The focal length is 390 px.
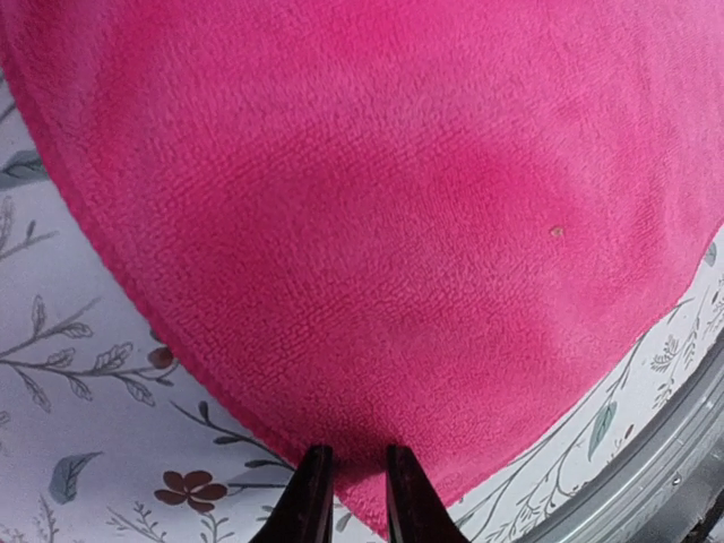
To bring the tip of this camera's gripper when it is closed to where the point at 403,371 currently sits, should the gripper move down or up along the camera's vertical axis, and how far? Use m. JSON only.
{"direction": "up", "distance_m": 0.026}

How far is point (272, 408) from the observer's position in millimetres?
85

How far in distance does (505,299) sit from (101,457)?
114 mm

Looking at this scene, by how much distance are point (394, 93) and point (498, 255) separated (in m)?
0.04

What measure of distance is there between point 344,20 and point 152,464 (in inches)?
4.47

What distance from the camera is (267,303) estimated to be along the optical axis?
78mm

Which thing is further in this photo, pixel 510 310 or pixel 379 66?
pixel 510 310

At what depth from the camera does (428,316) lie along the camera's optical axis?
0.09 metres

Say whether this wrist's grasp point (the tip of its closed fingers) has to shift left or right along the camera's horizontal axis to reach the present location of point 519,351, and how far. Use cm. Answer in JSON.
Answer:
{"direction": "right", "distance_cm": 4.5}

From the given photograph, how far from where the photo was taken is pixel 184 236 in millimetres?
70

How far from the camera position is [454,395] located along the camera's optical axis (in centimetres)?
9.7

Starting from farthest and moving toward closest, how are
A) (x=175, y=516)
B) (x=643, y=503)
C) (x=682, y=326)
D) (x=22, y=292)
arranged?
(x=643, y=503), (x=682, y=326), (x=175, y=516), (x=22, y=292)

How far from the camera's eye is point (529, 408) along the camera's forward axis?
0.357 feet

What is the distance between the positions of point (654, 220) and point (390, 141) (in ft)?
0.33

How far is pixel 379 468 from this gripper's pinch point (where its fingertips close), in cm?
0.8

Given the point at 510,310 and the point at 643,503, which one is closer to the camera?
the point at 510,310

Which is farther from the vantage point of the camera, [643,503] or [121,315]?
[643,503]

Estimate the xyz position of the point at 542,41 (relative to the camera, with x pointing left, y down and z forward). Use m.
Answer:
(-0.047, -0.058, 0.080)

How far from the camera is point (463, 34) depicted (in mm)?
74

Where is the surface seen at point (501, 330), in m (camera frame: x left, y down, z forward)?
(-0.038, 0.017, 0.096)

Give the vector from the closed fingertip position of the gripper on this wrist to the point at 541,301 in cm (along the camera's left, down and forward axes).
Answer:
(-5.0, -4.2, 0.4)

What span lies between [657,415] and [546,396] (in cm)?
12.9

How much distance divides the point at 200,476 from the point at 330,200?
0.08 metres

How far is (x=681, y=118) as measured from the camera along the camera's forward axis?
3.93 inches

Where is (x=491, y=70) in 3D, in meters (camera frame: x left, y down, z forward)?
(-0.031, -0.046, 0.078)

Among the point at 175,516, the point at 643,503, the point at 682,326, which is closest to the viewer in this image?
the point at 175,516

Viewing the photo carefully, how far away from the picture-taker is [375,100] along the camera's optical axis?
7.3 centimetres
